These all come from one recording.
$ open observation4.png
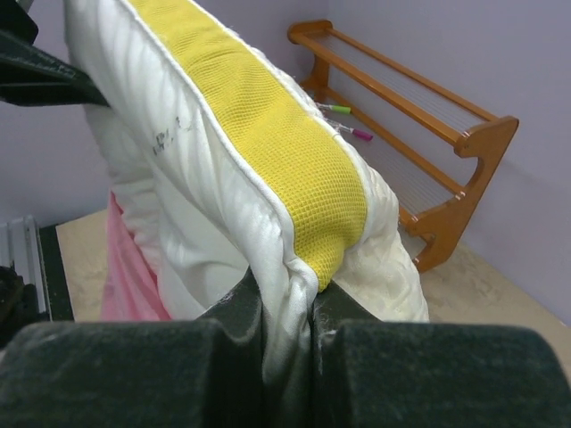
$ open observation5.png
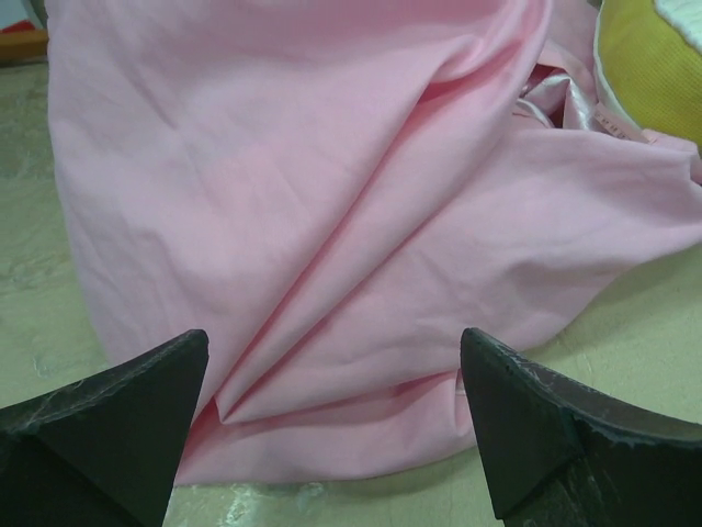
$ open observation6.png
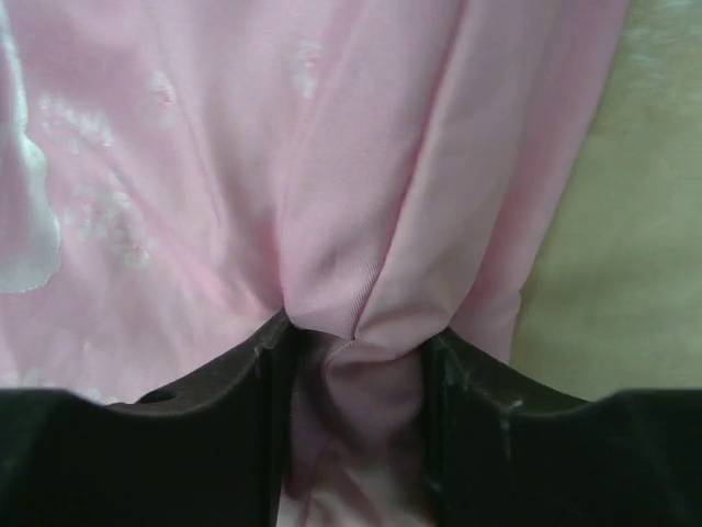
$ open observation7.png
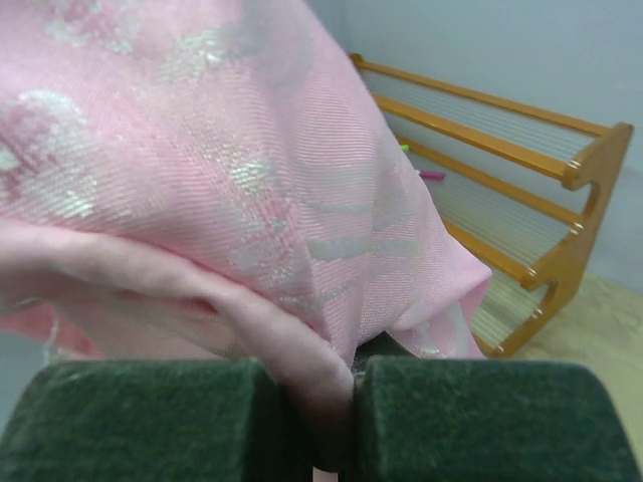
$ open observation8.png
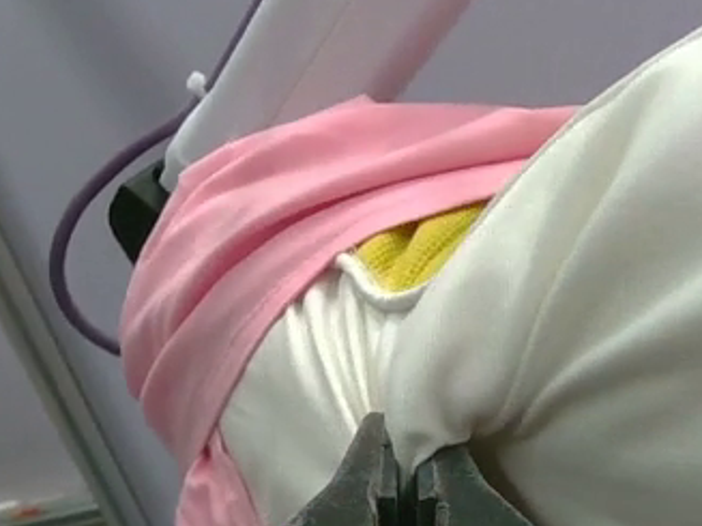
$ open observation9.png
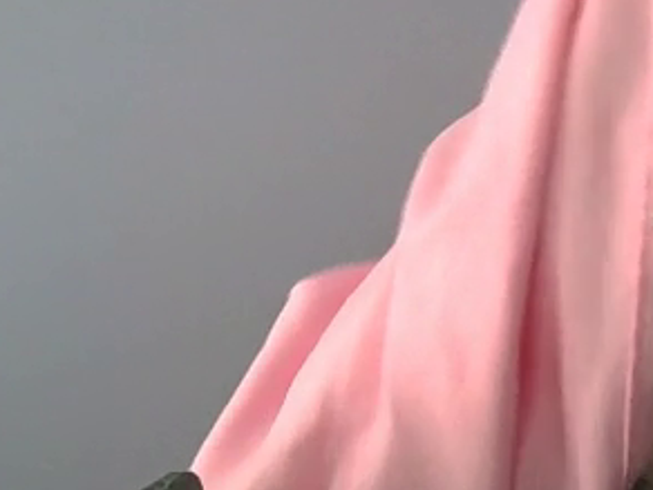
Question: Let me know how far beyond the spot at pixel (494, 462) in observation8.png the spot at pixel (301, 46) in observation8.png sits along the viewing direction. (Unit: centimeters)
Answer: 15.1cm

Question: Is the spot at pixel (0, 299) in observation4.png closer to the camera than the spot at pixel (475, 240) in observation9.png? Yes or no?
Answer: no

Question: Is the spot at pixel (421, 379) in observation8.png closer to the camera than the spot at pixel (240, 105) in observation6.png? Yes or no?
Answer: yes

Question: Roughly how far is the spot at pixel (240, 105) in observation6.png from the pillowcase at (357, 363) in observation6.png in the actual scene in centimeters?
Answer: 10.6cm

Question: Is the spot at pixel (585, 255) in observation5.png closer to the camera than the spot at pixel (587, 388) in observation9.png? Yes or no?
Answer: no

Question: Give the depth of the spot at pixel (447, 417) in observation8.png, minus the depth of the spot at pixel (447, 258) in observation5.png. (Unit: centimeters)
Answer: -4.9cm

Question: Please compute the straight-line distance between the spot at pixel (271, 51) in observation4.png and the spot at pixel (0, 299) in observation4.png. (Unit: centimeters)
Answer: 67.2cm

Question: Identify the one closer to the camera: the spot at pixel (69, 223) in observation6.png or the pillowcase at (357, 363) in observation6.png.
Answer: the pillowcase at (357, 363) in observation6.png

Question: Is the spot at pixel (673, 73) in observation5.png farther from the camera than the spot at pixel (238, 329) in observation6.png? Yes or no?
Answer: yes

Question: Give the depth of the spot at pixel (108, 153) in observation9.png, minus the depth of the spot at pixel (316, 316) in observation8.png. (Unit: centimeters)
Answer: 39.2cm

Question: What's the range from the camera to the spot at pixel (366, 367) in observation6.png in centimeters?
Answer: 11.7cm

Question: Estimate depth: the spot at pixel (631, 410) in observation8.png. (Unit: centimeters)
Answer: 12.8cm

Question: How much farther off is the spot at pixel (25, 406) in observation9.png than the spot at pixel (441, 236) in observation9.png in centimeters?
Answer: 49.0cm

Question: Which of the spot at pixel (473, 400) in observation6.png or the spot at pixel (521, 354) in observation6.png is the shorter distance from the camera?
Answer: the spot at pixel (473, 400) in observation6.png

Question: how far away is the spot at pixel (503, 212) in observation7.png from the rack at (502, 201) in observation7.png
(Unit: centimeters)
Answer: 1.9cm

